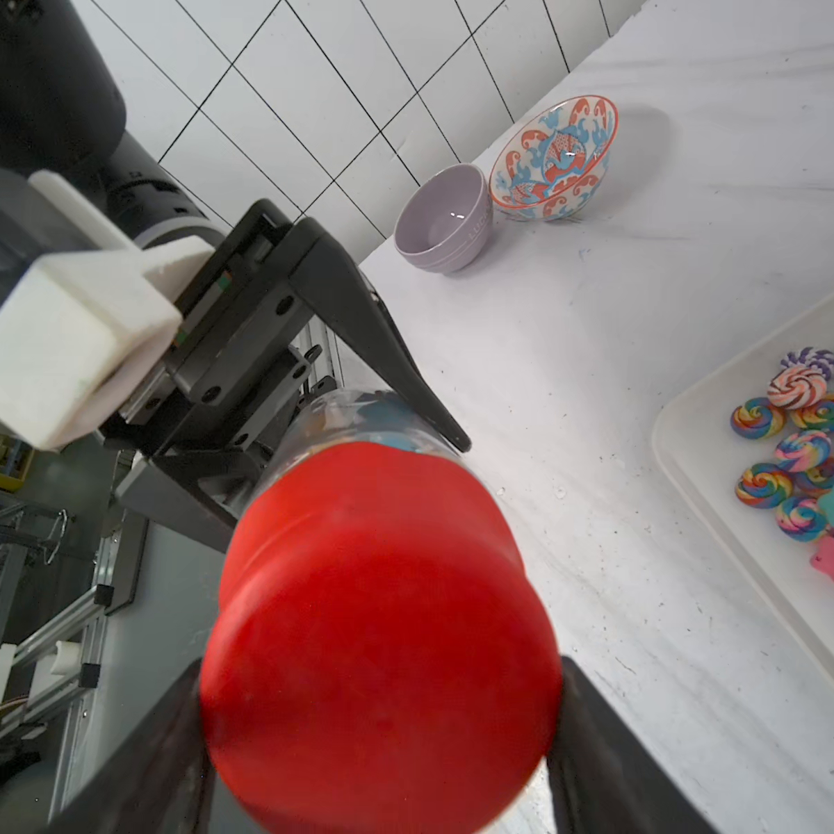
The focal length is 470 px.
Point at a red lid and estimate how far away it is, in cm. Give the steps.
Location: (382, 670)
Endpoints: (210, 638), (554, 638)
Apparent size = 554 - 210 = 344 px
Real size: about 5.6 cm
Depth = focal length * real size / apparent size = 470 * 5.6 / 344 = 7.7 cm
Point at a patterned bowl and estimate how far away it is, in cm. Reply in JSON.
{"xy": [549, 169], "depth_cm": 49.1}
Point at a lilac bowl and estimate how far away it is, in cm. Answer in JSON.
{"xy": [443, 203], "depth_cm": 53.8}
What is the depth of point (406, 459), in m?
0.097
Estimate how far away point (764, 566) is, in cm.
26.6
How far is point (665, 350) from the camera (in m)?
0.352
